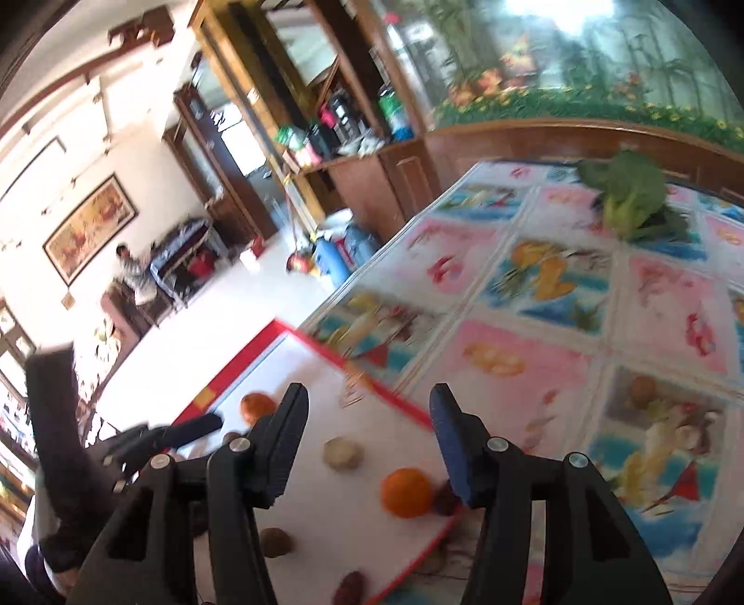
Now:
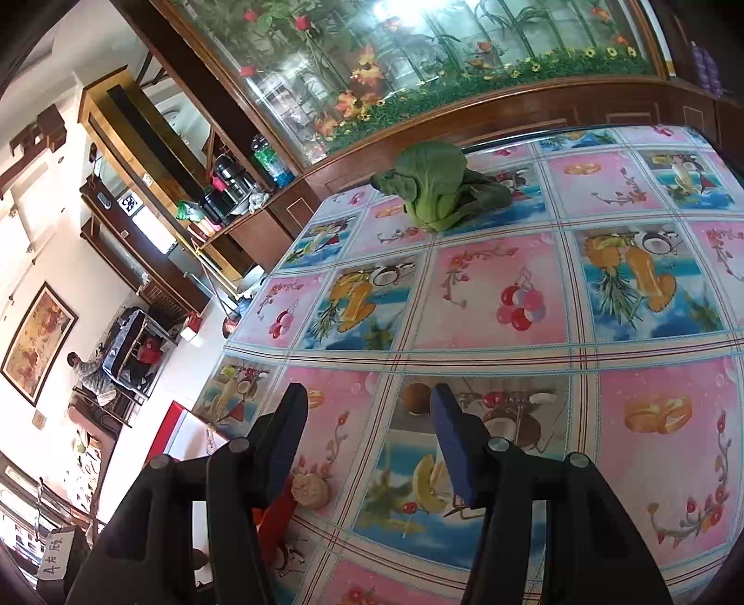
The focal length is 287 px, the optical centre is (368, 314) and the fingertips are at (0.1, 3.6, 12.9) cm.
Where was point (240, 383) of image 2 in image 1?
[382, 321]
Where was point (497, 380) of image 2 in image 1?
[692, 393]
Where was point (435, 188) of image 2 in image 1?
[638, 198]
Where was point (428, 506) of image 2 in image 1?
[633, 501]
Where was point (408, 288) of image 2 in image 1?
[607, 280]
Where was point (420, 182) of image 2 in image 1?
[630, 186]
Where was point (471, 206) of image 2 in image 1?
[657, 229]
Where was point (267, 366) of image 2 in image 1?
[428, 311]
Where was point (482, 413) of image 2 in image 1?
[679, 419]
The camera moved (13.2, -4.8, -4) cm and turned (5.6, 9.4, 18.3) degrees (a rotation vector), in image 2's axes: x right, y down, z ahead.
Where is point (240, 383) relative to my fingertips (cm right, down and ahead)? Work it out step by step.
Match in image 1: (382, 321)
Lens distortion: too large to triangulate
Depth by eye ≈ 32.3 cm
Right of the camera ≈ -15.9 cm
Down from the camera ≈ 8.5 cm
From the fingertips = (right, down, depth) - fingertips = (-15.9, 8.5, 32.3) - (0.1, 3.6, 12.9) = (-16.0, 4.9, 19.4) cm
Between the fingers? no
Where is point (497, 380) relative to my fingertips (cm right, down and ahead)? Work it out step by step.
Match in image 1: (692, 393)
Lens distortion: too large to triangulate
Depth by eye ≈ 17.0 cm
Right of the camera ≈ 8.4 cm
Down from the camera ≈ 4.3 cm
From the fingertips = (right, down, depth) - fingertips = (8.4, 4.3, 17.0) - (0.1, 3.6, 12.9) = (8.3, 0.7, 4.1) cm
Between the fingers? no
